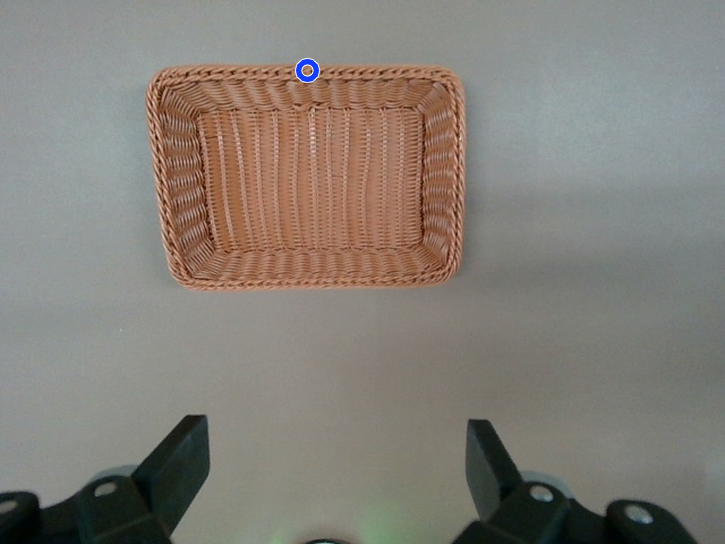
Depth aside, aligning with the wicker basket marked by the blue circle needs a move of 52 mm left and 253 mm up.
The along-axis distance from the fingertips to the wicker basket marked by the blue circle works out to 322 mm.
